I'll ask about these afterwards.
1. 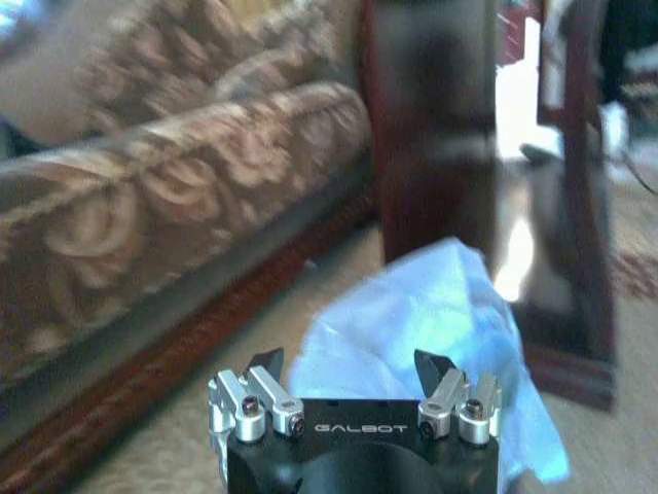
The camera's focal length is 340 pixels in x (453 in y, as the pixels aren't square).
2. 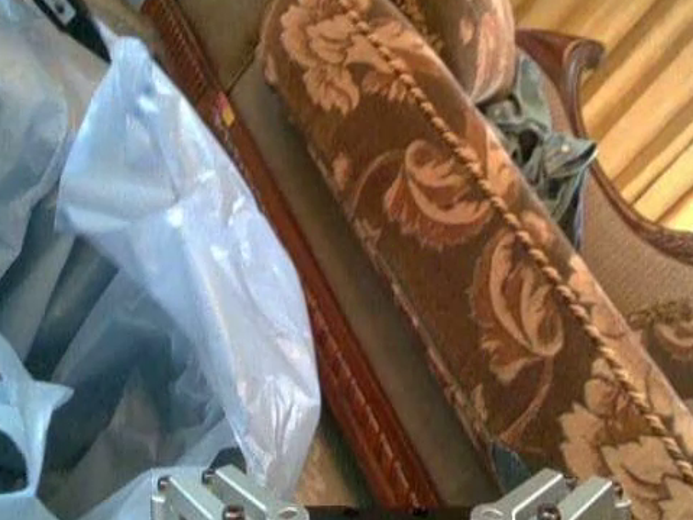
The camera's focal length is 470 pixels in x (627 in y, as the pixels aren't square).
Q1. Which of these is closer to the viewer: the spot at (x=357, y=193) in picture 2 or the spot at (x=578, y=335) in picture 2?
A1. the spot at (x=578, y=335) in picture 2

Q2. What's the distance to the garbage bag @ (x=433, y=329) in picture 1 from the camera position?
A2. 34.5 cm

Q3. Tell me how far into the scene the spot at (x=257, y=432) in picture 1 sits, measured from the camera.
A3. 12.6 cm

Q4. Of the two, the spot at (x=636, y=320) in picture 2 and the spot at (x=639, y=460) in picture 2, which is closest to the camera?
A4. the spot at (x=639, y=460) in picture 2

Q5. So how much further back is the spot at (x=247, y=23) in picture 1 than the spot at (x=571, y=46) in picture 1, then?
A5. 104.6 cm

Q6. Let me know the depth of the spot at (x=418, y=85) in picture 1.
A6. 69.3 cm

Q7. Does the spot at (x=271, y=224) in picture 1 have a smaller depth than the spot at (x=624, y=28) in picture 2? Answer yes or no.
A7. yes

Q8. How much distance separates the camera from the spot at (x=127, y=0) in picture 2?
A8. 125.4 cm

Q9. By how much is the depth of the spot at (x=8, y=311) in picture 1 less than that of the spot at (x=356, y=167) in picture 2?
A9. 23.1 cm

